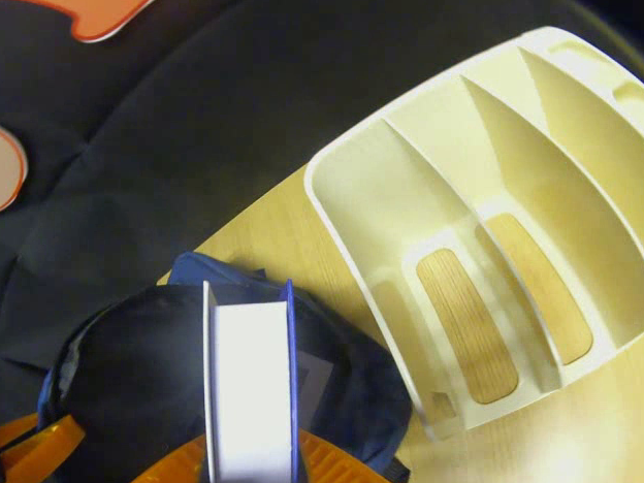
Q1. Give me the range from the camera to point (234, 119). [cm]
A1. Close to 41.3 centimeters.

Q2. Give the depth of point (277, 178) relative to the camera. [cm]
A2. It's about 55.0 centimeters away.

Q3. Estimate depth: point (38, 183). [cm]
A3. It's 32.6 centimeters away.

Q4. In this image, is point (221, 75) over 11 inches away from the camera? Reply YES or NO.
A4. YES

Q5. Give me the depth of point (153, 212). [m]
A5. I'd say 0.482 meters.

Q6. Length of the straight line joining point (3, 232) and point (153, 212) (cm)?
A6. About 24.8 centimeters.

